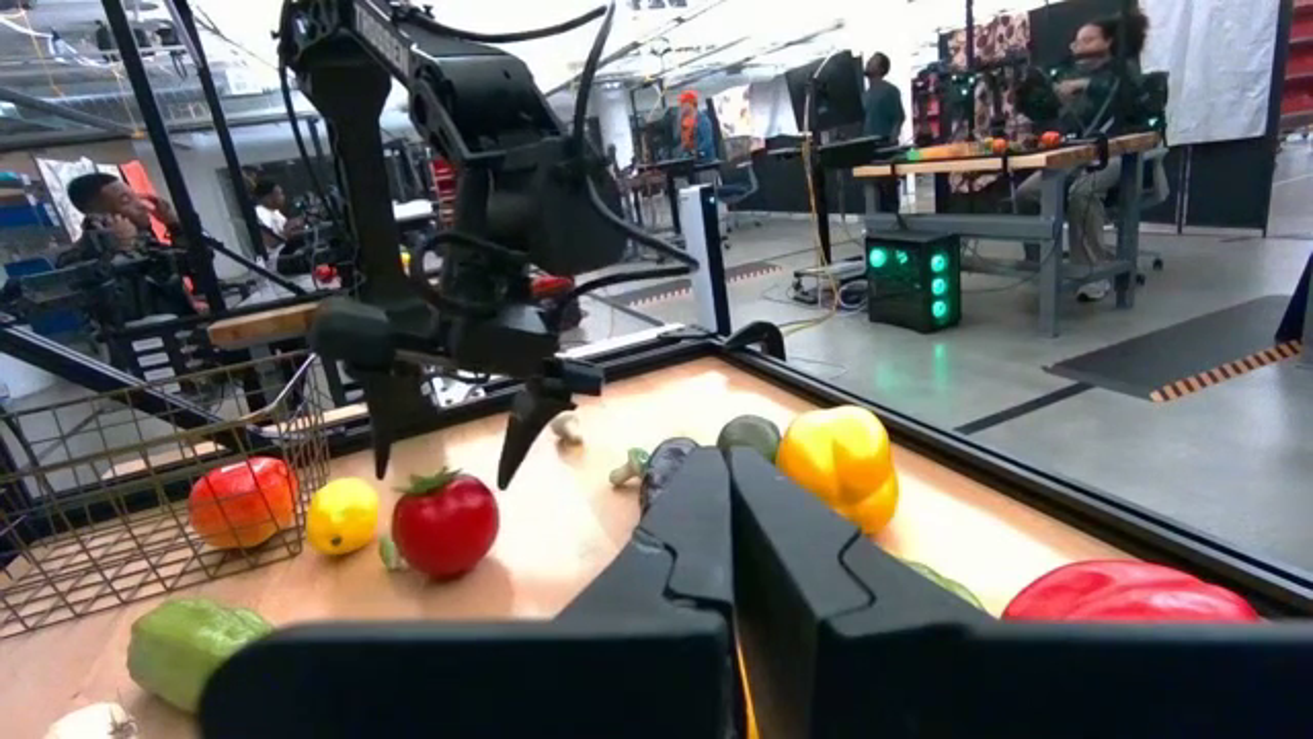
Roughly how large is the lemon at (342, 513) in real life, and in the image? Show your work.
Real span ≈ 5.6 cm
Edge pixels: (342, 479), (342, 553)
Apparent span = 553 - 479 = 74 px
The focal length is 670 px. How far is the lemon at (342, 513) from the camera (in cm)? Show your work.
Depth = focal length * real span / apparent span = 670 * 5.6 / 74 = 50.7 cm
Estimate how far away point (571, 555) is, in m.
0.457
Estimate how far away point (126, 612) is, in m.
0.474
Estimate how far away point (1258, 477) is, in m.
1.889
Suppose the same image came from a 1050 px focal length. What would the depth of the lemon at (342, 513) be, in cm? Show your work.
Depth = focal length * real span / apparent span = 1050 * 5.6 / 74 = 79.5 cm
